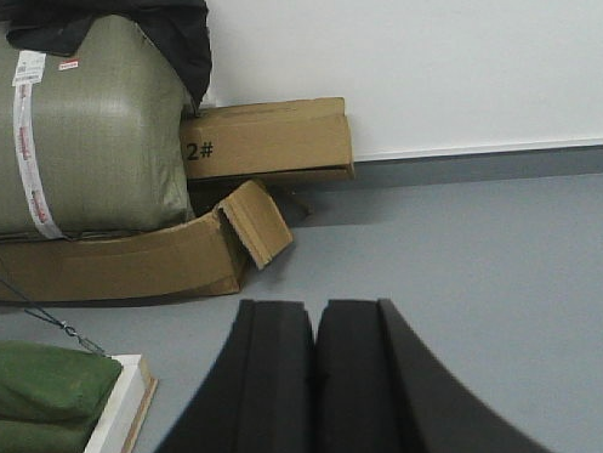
**quick q: the spot at pixel (43, 80) farther from cam than the spot at pixel (305, 407)?**
Yes

**please estimate depth for the grey floor at pixel (534, 265)**
1.60 m

**Tell me how far it is between the green sack at pixel (61, 131) and the grey floor at pixel (534, 265).**
1.25 m

